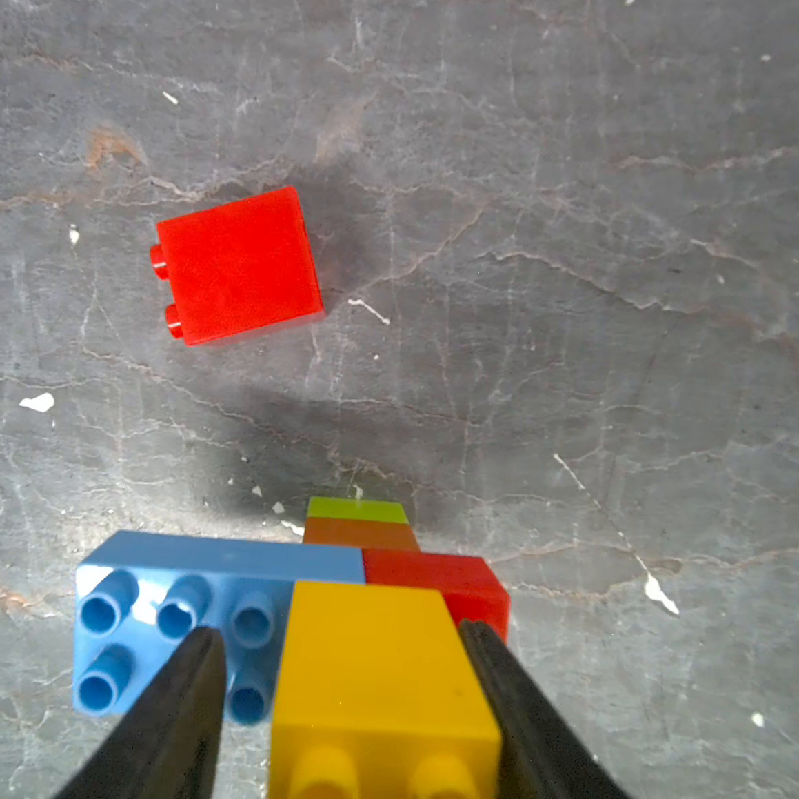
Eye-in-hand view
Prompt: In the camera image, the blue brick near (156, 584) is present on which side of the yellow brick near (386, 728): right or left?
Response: left

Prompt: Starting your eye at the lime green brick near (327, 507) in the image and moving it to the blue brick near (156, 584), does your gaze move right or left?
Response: left

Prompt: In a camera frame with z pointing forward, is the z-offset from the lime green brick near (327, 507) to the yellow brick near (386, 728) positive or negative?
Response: negative

